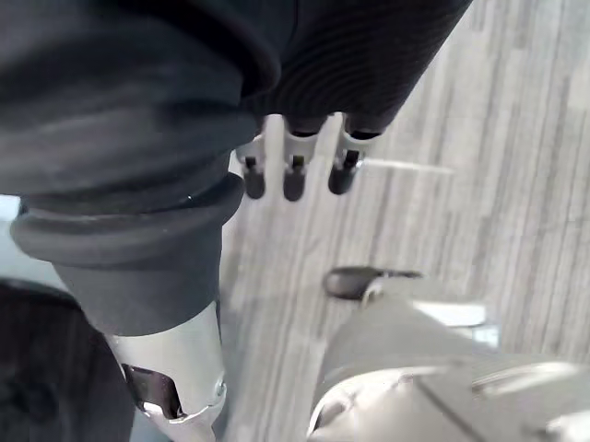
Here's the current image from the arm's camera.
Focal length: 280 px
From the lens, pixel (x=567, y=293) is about 21.6 in away.
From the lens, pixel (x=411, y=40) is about 2.5 in away.
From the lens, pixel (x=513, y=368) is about 5.1 in away.
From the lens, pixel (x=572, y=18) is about 22.5 in away.
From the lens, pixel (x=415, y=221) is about 24.5 in away.
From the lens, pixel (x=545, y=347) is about 21.7 in away.
